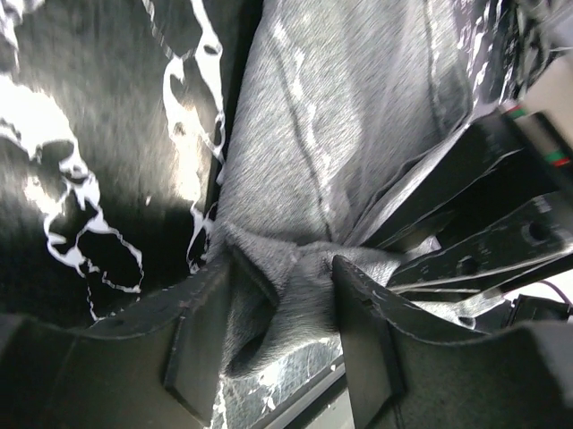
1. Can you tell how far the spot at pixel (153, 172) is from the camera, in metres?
approx. 0.120 metres
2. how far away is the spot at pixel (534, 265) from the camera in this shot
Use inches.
approx. 5.7 inches
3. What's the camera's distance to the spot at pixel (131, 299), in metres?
approx. 0.126 metres
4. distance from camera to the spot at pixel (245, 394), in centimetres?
approx. 19.4 centimetres
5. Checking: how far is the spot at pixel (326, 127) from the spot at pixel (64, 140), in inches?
approx. 4.7 inches
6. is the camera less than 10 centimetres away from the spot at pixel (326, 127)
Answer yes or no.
no
